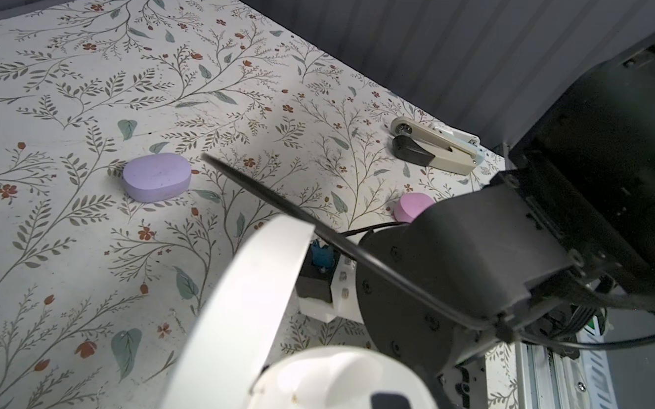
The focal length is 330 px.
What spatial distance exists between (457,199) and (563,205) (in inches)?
1.80

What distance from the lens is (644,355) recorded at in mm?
452

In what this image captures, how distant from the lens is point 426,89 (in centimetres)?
66.8

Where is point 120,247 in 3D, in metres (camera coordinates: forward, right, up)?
(0.300, -0.181, -0.035)

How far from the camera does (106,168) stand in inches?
13.32

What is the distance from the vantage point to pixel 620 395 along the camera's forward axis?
39.6cm

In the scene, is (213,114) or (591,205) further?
(213,114)

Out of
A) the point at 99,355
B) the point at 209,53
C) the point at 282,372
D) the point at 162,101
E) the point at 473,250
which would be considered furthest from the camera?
the point at 209,53

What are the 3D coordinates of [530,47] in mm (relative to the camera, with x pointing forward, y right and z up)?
(560, 355, 258)

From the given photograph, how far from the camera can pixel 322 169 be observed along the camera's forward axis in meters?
0.44

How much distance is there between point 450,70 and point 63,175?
61.7cm

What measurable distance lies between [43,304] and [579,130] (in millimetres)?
349

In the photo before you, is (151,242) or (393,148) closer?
(151,242)

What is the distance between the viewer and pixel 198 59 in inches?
19.23

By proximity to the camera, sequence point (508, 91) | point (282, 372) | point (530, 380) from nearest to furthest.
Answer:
point (282, 372) → point (530, 380) → point (508, 91)

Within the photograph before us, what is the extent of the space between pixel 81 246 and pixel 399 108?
50.8 cm

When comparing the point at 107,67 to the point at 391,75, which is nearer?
the point at 107,67

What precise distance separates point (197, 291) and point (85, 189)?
142 millimetres

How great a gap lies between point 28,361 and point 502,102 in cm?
73.3

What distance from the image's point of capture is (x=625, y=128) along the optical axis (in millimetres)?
110

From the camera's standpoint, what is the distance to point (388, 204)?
1.475 feet

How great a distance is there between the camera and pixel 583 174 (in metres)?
0.12

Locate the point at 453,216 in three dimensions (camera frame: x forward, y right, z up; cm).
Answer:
(12.0, 4.6, -0.4)
